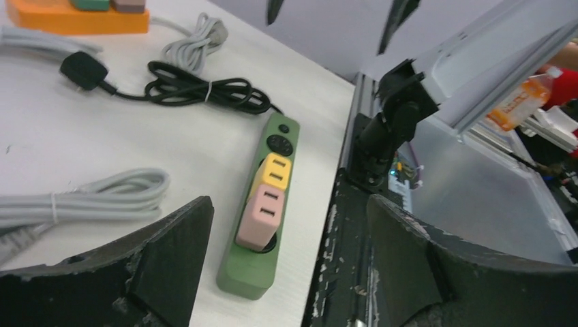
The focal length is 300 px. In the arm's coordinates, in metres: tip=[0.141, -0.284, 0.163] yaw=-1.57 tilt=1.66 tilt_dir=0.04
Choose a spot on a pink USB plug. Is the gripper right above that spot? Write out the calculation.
Pink USB plug: pixel (260, 224)
Spot straight below the gripper: (221, 306)
Gap right in the image ≈ 0.008 m
Gap up in the image ≈ 0.041 m
Image right, in the arm's axes = (cos(yaw), sin(yaw)) = (cos(-1.57), sin(-1.57)) = (0.001, -1.000)
Image up, in the arm's axes = (-sin(yaw), cos(yaw)) = (1.000, 0.001)
Move = gap right × image right + gap up × image up = 0.008 × (0.001, -1.000) + 0.041 × (1.000, 0.001) = (0.041, -0.008) m
Goal = tip + move = (0.141, -0.284) + (0.041, -0.008) = (0.182, -0.292) m
Distance to move = √(0.041² + (-0.008)²) = 0.042 m
Lined up (within 0.02 m)? 0.042 ≥ 0.02, so no
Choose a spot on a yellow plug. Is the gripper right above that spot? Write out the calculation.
Yellow plug: pixel (273, 172)
Spot straight below the gripper: (221, 306)
Gap right in the image ≈ 0.015 m
Gap up in the image ≈ 0.097 m
Image right, in the arm's axes = (cos(yaw), sin(yaw)) = (cos(-1.57), sin(-1.57)) = (0.001, -1.000)
Image up, in the arm's axes = (-sin(yaw), cos(yaw)) = (1.000, 0.001)
Move = gap right × image right + gap up × image up = 0.015 × (0.001, -1.000) + 0.097 × (1.000, 0.001) = (0.097, -0.015) m
Goal = tip + move = (0.141, -0.284) + (0.097, -0.015) = (0.238, -0.299) m
Distance to move = √(0.097² + (-0.015)²) = 0.098 m
Lined up (within 0.02 m)? 0.098 ≥ 0.02, so no
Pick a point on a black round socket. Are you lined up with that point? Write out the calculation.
Black round socket: pixel (279, 144)
Spot straight below the gripper: (221, 306)
Gap right in the image ≈ 0.035 m
Gap up in the image ≈ 0.191 m
Image right, in the arm's axes = (cos(yaw), sin(yaw)) = (cos(-1.57), sin(-1.57)) = (0.001, -1.000)
Image up, in the arm's axes = (-sin(yaw), cos(yaw)) = (1.000, 0.001)
Move = gap right × image right + gap up × image up = 0.035 × (0.001, -1.000) + 0.191 × (1.000, 0.001) = (0.191, -0.035) m
Goal = tip + move = (0.141, -0.284) + (0.191, -0.035) = (0.332, -0.319) m
Distance to move = √(0.191² + (-0.035)²) = 0.194 m
Lined up (within 0.02 m)? 0.194 ≥ 0.02, so no
